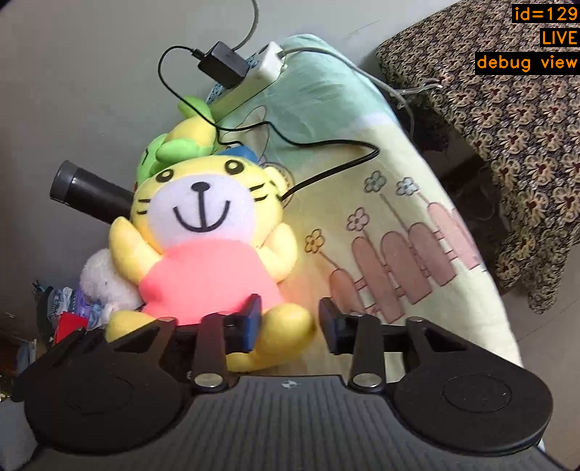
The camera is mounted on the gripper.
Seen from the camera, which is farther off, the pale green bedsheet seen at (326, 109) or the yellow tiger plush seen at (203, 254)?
the pale green bedsheet
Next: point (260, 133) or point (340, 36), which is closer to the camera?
point (260, 133)
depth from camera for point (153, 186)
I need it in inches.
6.8 in
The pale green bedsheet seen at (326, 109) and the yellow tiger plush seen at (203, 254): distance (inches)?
7.2 in
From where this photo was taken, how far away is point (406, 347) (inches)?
3.1 in
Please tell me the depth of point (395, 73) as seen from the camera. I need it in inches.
15.2 in
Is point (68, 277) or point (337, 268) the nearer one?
point (337, 268)
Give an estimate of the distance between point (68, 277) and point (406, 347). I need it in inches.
47.8 in
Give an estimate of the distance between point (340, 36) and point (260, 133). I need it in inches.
12.3 in
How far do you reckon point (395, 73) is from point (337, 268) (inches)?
15.7 in
